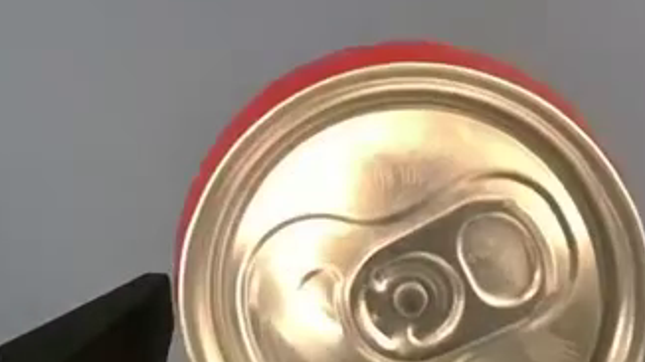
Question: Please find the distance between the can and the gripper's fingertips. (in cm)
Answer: 2.1 cm

